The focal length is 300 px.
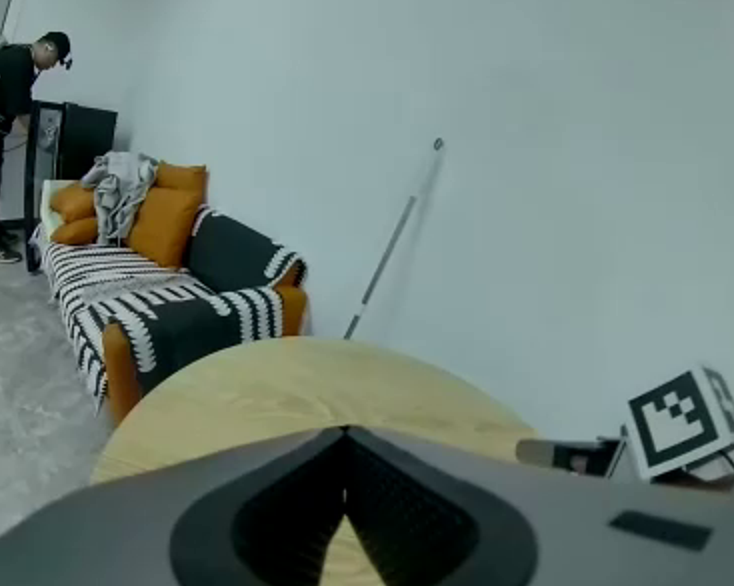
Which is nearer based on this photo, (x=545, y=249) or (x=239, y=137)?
(x=545, y=249)

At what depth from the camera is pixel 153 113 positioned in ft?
4.98

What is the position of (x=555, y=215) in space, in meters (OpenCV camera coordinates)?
(0.472, -0.191, 0.682)

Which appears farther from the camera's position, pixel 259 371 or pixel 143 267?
pixel 143 267

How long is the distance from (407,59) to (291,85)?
1.539 feet

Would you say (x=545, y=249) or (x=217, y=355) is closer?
(x=217, y=355)

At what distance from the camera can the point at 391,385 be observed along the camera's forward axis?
1.552 ft

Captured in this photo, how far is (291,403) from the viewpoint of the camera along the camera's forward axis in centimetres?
36.5

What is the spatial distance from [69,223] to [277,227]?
1.05m

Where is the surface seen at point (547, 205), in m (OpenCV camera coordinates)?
(0.455, -0.217, 0.687)

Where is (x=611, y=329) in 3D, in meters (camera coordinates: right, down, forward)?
(0.622, 0.096, 0.661)

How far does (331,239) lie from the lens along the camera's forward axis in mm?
1020

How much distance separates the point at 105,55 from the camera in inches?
54.97

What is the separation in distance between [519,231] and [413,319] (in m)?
0.40

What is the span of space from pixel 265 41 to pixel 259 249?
0.90 meters

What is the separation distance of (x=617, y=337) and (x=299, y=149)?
1.15 metres

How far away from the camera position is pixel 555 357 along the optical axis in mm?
744

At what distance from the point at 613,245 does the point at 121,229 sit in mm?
1869

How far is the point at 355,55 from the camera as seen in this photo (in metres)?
0.83

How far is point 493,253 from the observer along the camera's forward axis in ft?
2.55

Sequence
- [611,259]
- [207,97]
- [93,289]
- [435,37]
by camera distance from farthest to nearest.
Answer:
[207,97] → [93,289] → [435,37] → [611,259]

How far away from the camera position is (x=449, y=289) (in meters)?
0.86

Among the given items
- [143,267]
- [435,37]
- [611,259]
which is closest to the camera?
[611,259]
